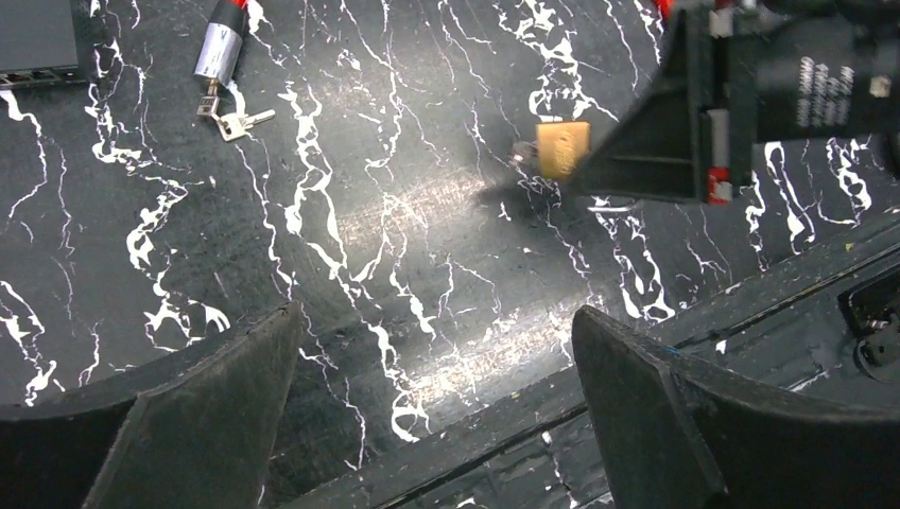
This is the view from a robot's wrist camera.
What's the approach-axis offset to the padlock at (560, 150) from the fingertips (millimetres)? 153mm
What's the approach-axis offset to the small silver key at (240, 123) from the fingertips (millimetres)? 209mm
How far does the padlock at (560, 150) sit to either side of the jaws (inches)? right: 3.0in
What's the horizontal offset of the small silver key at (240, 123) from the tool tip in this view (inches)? left: 5.7in
